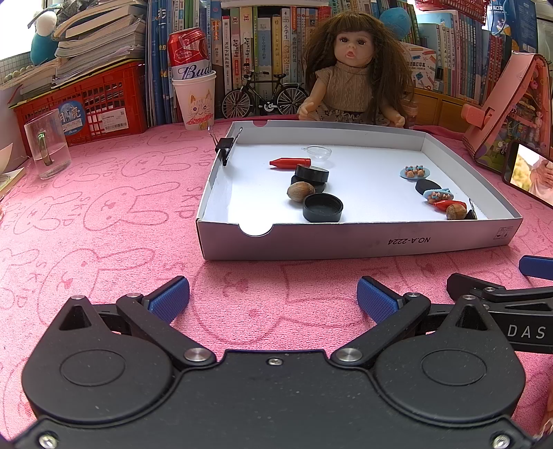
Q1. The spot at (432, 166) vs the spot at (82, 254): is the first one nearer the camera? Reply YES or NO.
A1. NO

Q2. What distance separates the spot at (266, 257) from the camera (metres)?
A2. 0.175

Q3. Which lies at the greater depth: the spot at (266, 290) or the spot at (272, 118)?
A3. spot at (272, 118)

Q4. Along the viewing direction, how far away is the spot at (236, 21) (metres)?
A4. 0.390

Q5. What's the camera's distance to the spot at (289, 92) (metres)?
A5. 0.463

